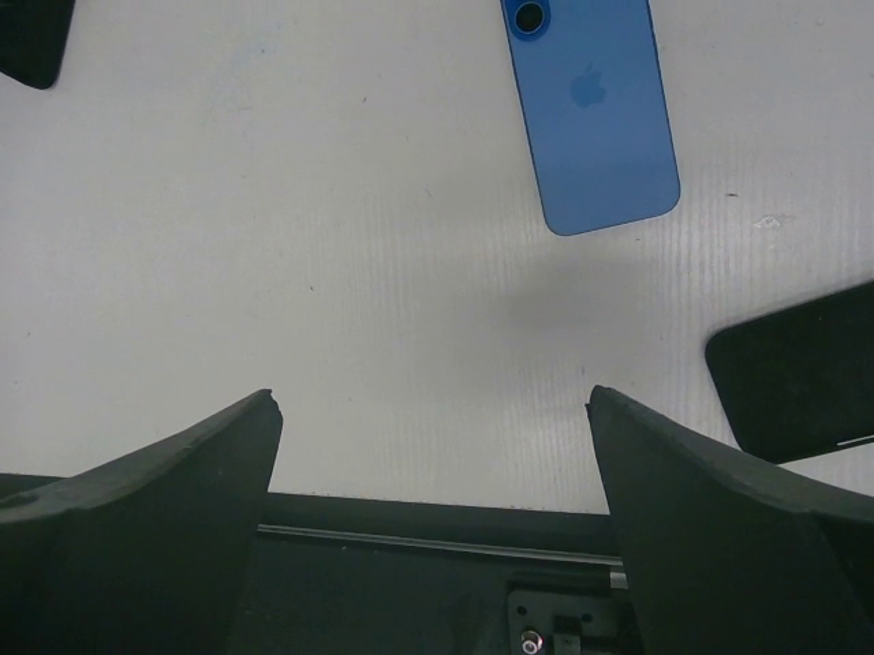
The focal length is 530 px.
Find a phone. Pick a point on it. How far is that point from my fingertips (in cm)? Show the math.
Where the fingertips would meet: at (433, 397), depth ≈ 14.9 cm
Phone: at (583, 53), depth ≈ 27.5 cm
Forward = object depth − fingertip depth = 27.5 − 14.9 = 12.6 cm
Right of the fingertips ≈ 7.7 cm
Down from the fingertips ≈ -16.4 cm
Straight-line distance = √(forward² + right² + down²) = √(12.6² + 7.7² + (-16.4)²) = 22.1 cm
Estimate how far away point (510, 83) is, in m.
0.293
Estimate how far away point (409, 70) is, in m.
0.308
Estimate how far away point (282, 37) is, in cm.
32.9
